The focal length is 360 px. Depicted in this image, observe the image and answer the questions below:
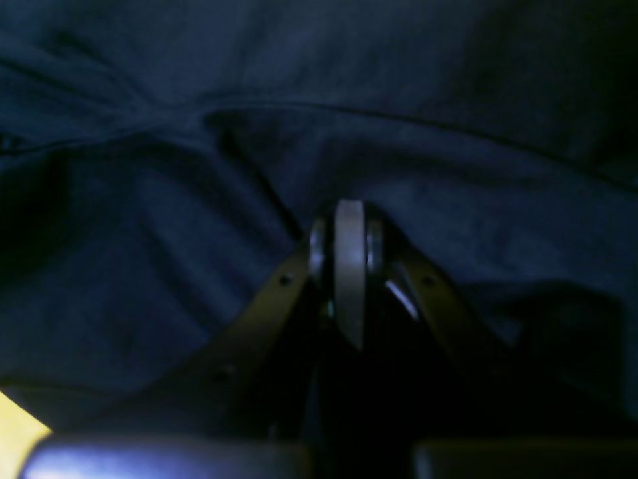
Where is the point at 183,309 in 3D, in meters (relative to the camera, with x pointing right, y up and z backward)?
(-0.049, -0.026, -0.140)

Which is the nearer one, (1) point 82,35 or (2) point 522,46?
(2) point 522,46

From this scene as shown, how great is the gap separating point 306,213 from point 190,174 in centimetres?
4.7

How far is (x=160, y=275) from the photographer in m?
0.144

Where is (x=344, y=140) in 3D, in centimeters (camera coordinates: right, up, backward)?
(0.9, 3.3, -12.3)

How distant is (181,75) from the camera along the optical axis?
0.144m

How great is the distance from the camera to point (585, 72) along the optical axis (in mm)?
104

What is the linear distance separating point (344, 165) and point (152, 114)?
0.256 feet

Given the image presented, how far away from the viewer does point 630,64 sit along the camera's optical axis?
10.0 centimetres

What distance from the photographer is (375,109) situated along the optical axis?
0.122 metres

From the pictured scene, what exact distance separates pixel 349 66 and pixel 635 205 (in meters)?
0.100

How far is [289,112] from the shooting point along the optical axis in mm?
127

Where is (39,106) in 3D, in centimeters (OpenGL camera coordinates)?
(-11.4, 5.5, -16.1)

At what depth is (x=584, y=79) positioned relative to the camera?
0.104 meters

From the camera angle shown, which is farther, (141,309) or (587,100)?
(141,309)

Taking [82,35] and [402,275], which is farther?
[82,35]

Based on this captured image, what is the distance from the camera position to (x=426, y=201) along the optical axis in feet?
0.385

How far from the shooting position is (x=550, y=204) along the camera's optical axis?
4.17 inches

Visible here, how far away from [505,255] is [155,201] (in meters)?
0.127

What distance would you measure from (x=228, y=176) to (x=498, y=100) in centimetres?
9.5

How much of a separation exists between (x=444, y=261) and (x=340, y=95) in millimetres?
66
